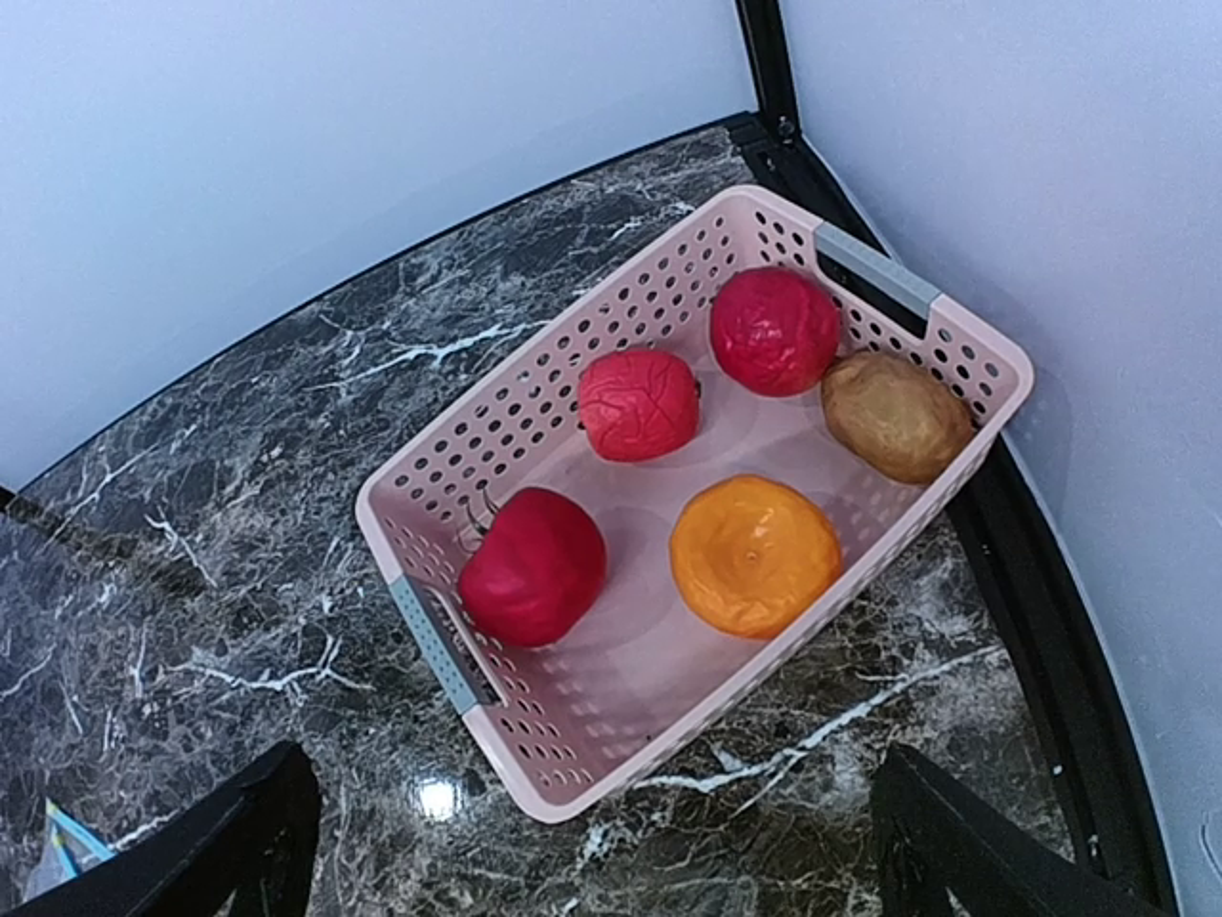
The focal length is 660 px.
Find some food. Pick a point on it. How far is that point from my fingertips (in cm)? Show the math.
Where the fingertips would meet: at (595, 792), depth ≈ 9.4 cm
Food: at (753, 545), depth ≈ 28.6 cm
Forward = object depth - fingertip depth = 28.6 - 9.4 = 19.2 cm
Right of the fingertips ≈ 7.1 cm
Down from the fingertips ≈ -1.4 cm
Straight-line distance = sqrt(forward^2 + right^2 + down^2) = sqrt(19.2^2 + 7.1^2 + (-1.4)^2) = 20.5 cm
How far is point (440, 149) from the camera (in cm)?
52.7
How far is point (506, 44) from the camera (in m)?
0.46
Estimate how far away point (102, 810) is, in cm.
40.8
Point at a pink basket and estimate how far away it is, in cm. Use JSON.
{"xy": [569, 717], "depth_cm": 32.3}
